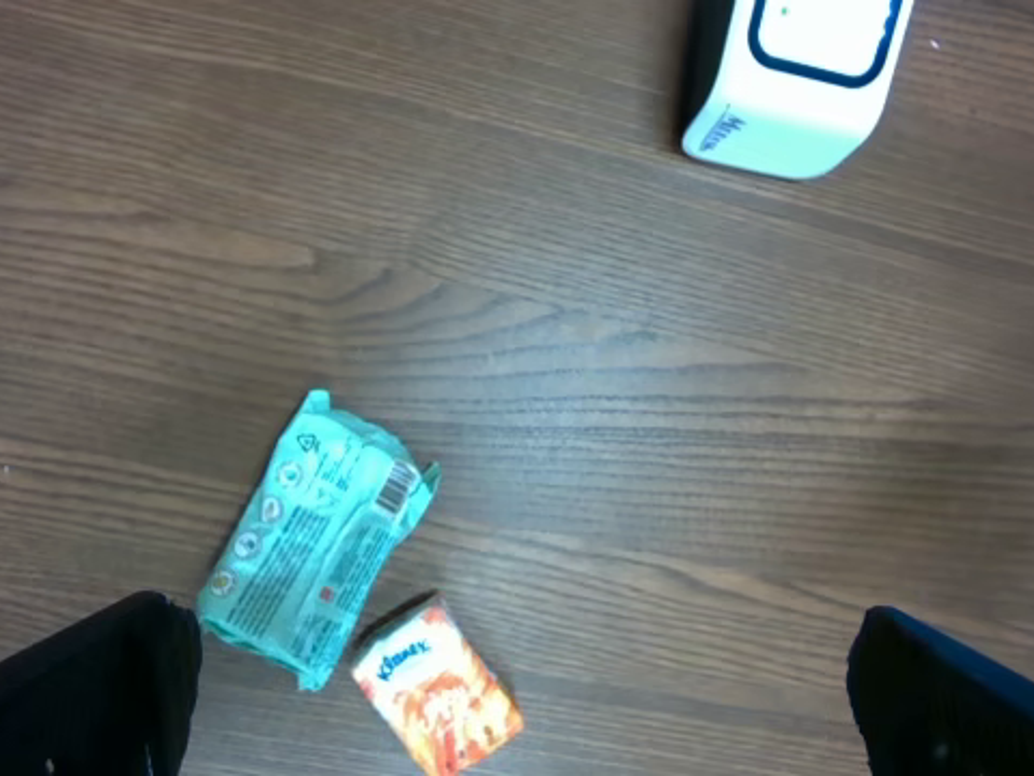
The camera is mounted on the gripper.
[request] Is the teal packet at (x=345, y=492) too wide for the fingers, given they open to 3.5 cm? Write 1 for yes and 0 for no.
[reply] 1
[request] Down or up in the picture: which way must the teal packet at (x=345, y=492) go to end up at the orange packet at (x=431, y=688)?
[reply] down
